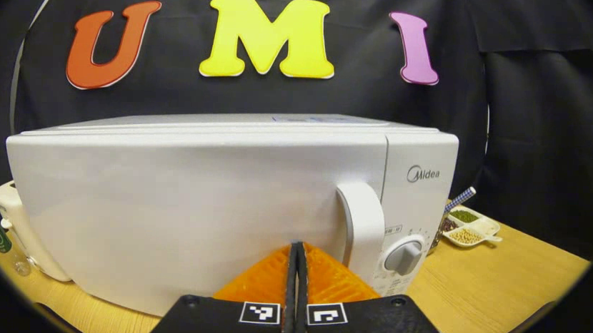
1. What's the camera's distance to the surface at (x=342, y=199)? Report lengths in inches.
4.8
2. What's the camera's distance to the surface at (x=406, y=246)? Report lengths in inches.
5.9
3. What's the camera's distance to the surface at (x=119, y=157)? Report lengths in inches.
3.9
4. What's the camera's distance to the surface at (x=141, y=7)? Report lengths in inches.
14.2
